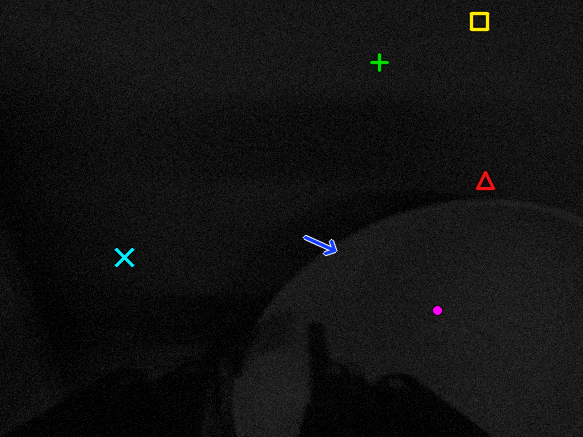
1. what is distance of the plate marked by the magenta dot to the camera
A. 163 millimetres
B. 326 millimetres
A
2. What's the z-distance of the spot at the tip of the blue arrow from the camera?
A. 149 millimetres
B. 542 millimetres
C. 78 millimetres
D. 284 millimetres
A
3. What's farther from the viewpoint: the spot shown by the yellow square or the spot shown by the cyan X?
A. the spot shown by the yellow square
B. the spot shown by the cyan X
B
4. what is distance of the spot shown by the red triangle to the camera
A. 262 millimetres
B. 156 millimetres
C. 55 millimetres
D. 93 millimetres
B
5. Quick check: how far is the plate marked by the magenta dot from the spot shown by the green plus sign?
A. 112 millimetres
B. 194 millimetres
A
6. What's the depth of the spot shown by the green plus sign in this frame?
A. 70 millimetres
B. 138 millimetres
B
